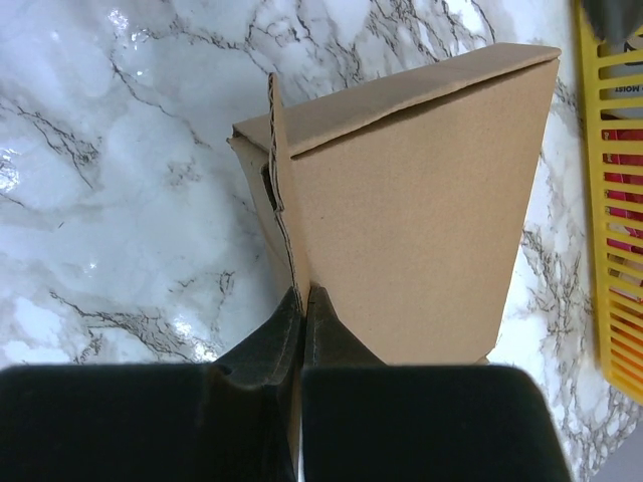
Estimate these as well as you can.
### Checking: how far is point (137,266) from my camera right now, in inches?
Roughly 7.6 in.

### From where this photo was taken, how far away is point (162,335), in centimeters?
About 20.6 cm.

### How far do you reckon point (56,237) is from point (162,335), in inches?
Around 2.7 in, point to point.

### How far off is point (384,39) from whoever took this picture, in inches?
Around 8.5 in.

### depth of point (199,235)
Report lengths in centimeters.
Roughly 20.1 cm.

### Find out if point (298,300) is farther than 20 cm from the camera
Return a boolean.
False

